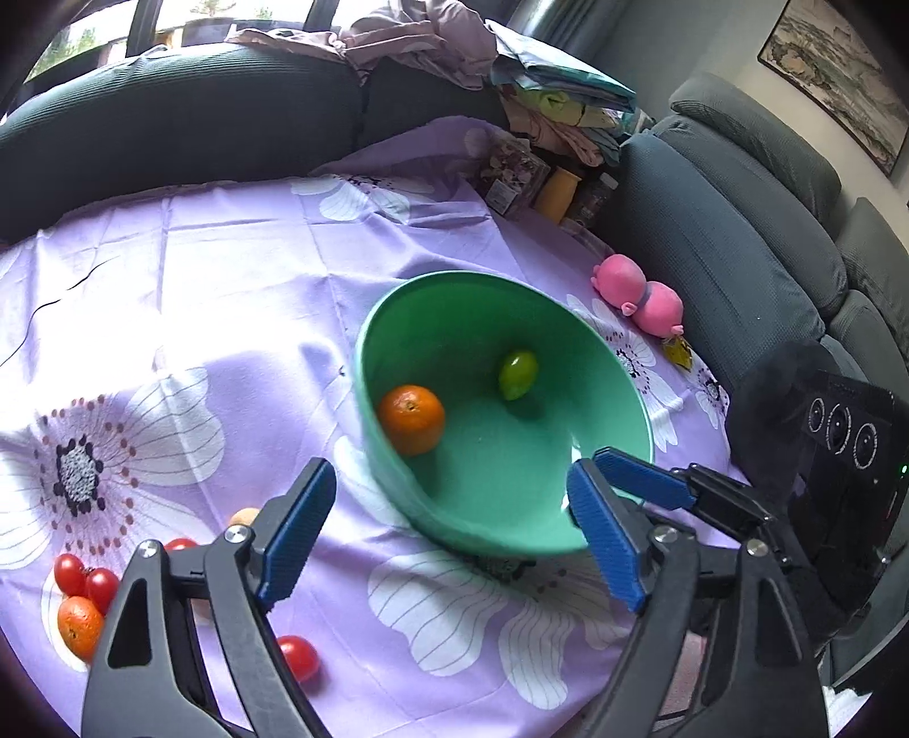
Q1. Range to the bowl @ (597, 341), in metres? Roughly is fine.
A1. 0.27 metres

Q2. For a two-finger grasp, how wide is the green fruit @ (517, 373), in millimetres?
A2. 30 millimetres

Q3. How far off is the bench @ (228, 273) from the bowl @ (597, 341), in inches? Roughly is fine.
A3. 13 inches

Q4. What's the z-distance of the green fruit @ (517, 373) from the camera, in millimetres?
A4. 272 millimetres

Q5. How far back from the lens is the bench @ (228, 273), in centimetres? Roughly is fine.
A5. 26 centimetres

